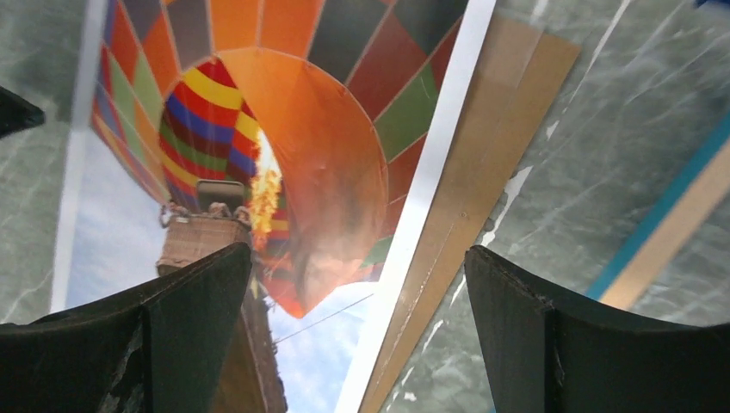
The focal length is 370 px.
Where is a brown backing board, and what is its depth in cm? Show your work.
Position in the image: (518, 81)
Endpoints: (407, 360), (538, 30)
Apparent size = √((538 - 407)² + (360 - 30)²) = 355 px
True size ≈ 22.3 cm
Distance = focal length · true size / apparent size = 370 · 22.3 / 355 = 23.2 cm
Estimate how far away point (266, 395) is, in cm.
29.1
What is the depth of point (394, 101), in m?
0.234
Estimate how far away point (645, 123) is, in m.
0.203
